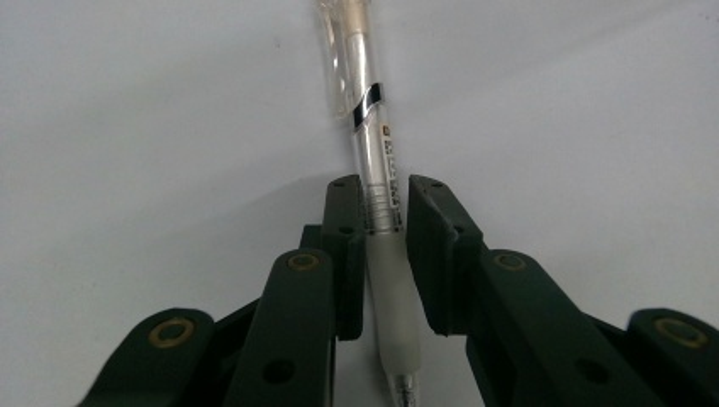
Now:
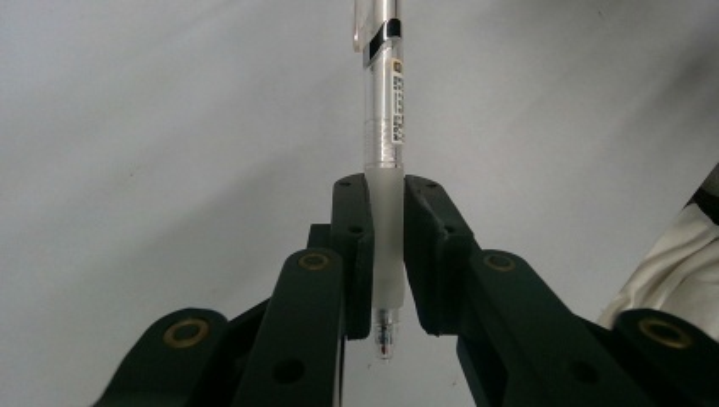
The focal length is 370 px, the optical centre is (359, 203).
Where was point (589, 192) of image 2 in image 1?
out of view
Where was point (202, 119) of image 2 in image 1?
[544, 177]
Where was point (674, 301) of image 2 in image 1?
out of view
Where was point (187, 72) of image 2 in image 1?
[538, 114]
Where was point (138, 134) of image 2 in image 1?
[470, 183]
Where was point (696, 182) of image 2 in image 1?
out of view
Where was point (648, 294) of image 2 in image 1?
out of view
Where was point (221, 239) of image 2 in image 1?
hidden
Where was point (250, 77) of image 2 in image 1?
[610, 132]
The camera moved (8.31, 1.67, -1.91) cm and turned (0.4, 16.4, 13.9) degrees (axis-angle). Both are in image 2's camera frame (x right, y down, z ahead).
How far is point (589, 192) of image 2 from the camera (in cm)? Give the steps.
In image 1: out of view, so can't triangulate
Depth by eye ~ 20.3 cm
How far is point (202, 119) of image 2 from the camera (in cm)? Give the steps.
In image 1: (544, 177)
Lens distortion: small
With the camera's turn undone = (544, 177) rotated by (-0.4, -16.4, -13.9) degrees = (416, 154)
Shift in x = 416 - 202 = 214 px
Pixels from centre = 416 - 359 = 57 px
Depth = (focal length * move right - pixels from centre * move ahead) / shift = (370 * 8.31 - 57 * (-1.91)) / 214 = (3074.7 - (-108.87)) / 214 = 3183.57 / 214 = 14.9 cm
